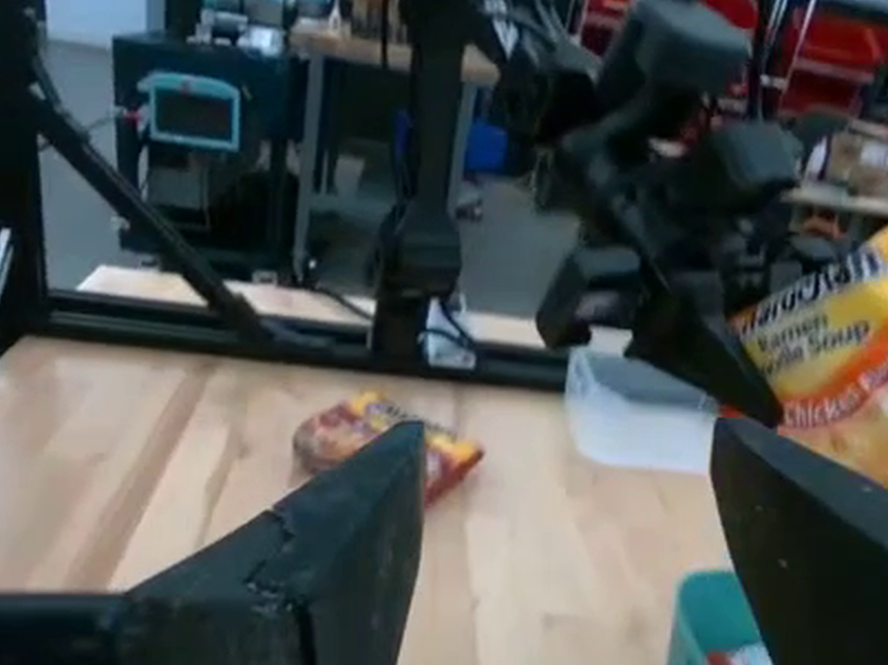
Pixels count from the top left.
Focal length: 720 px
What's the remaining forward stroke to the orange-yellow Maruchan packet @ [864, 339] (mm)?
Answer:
170mm forward.
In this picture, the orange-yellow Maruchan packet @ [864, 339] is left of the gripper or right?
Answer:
I'd say right.
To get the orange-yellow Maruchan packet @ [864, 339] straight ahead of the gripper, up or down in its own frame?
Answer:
You'd move down.
